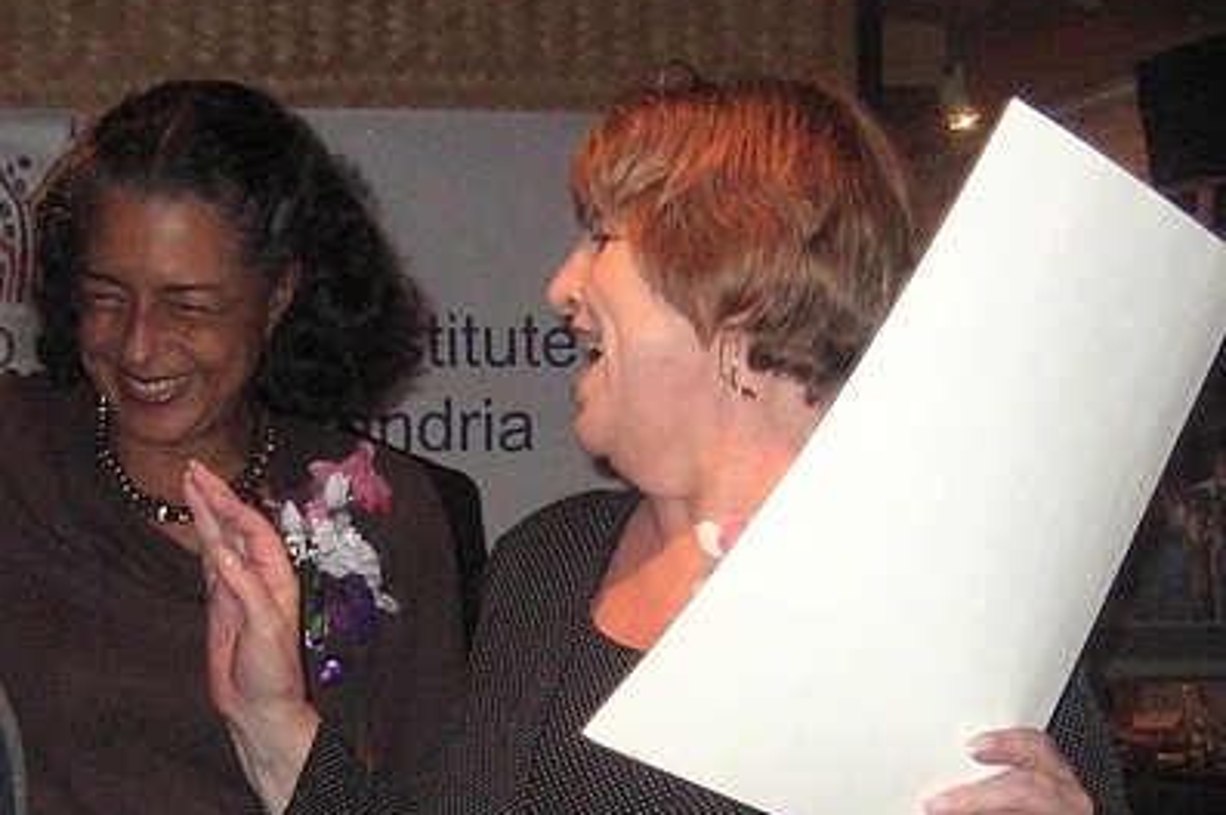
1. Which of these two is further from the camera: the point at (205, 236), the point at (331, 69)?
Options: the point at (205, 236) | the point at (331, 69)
the point at (331, 69)
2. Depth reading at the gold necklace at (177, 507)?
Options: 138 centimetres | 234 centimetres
234 centimetres
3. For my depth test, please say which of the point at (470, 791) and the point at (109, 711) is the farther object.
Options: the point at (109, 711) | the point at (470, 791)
the point at (109, 711)
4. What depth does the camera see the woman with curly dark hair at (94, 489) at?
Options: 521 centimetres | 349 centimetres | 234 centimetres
234 centimetres
